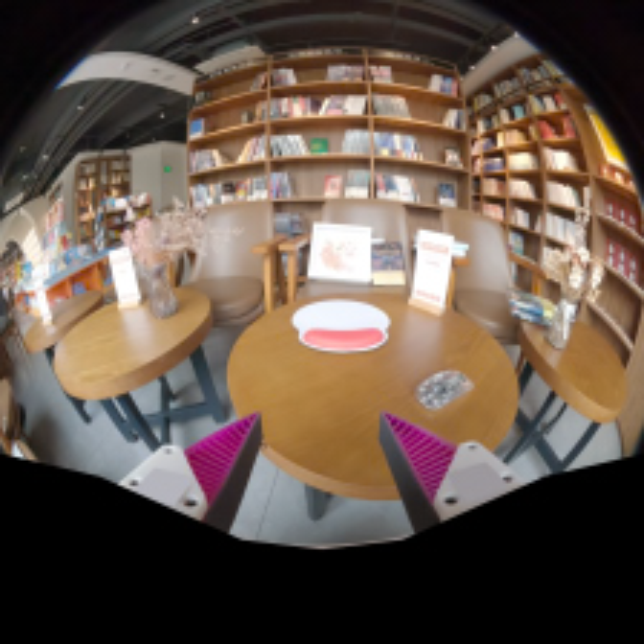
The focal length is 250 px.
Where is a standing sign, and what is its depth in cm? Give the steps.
Pixel: (340, 254)
Edge pixels: (311, 251), (369, 251)
Size in pixels = 369 - 311 = 58 px
Actual size: about 28.4 cm
Depth = focal length * actual size / size in pixels = 250 * 28.4 / 58 = 122.4 cm
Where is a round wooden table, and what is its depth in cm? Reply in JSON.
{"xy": [288, 389], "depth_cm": 40.4}
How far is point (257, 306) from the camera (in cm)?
107.6
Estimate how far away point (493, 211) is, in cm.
276.0
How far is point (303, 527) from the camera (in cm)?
56.6
